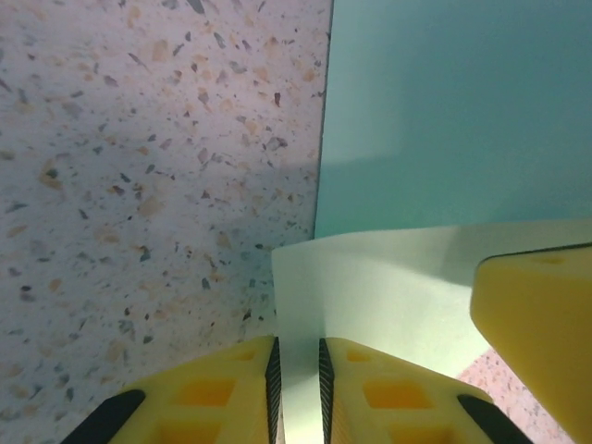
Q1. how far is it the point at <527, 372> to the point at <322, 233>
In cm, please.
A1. About 6.1 centimeters.

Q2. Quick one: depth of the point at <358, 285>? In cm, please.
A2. Its depth is about 9.9 centimeters.

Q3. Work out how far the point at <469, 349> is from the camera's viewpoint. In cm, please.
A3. It's about 13.3 centimeters away.

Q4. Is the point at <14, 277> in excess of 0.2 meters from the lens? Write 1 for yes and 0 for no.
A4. 0

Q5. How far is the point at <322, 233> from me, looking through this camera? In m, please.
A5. About 0.110 meters from the camera.

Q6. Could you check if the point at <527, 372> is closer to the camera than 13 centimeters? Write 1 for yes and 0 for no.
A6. 1

